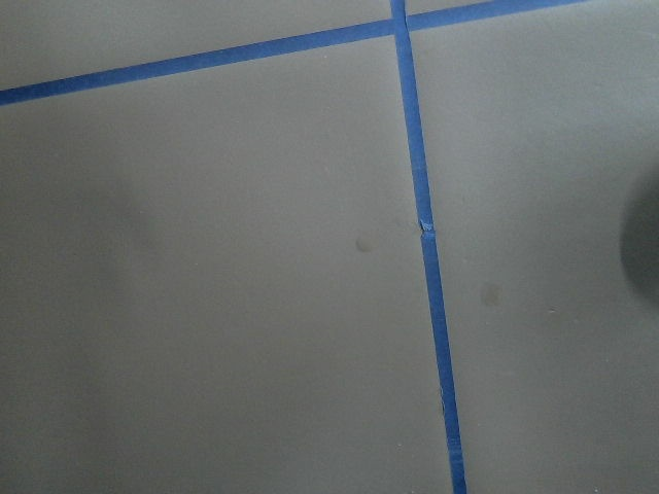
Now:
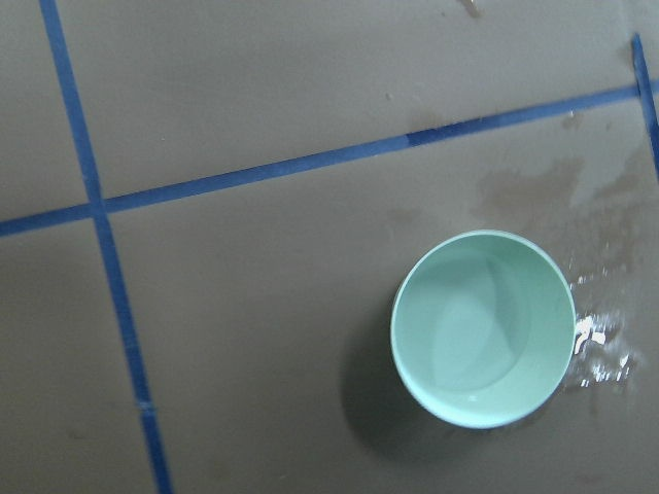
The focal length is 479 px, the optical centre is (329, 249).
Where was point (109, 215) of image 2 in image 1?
[411, 33]
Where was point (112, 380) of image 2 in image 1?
[399, 199]
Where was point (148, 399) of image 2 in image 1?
[431, 221]
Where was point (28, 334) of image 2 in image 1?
[326, 148]
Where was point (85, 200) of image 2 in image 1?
[389, 15]
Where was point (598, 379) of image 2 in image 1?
out of view
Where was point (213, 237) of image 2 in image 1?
[512, 61]
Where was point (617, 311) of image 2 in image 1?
out of view
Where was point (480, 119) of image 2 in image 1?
out of view
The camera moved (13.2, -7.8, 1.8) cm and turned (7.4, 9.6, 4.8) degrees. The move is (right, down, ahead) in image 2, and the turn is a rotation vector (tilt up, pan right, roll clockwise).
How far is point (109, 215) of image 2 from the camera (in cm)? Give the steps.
Same point in image 1: (411, 33)
Lens distortion: small
Corrected for the turn = (411, 33) rotated by (-7.4, -9.6, -4.8) degrees = (313, 103)
Disparity in x = 313 - 109 = 204 px
Pixels from centre = 313 - 329 = -16 px
Depth = (focal length * move right - pixels from centre * move ahead) / disparity = (479 * 13.2 - (-16) * 1.8) / 204 = (6322.8 - (-28.8)) / 204 = 6351.6 / 204 = 31.1 cm
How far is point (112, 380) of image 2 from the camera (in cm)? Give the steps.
Same point in image 1: (399, 199)
Lens distortion: small
Corrected for the turn = (399, 199) rotated by (-7.4, -9.6, -4.8) degrees = (316, 259)
Disparity in x = 316 - 112 = 204 px
Pixels from centre = 316 - 329 = -13 px
Depth = (focal length * move right - pixels from centre * move ahead) / disparity = (479 * 13.2 - (-13) * 1.8) / 204 = (6322.8 - (-23.4)) / 204 = 6346.2 / 204 = 31.1 cm
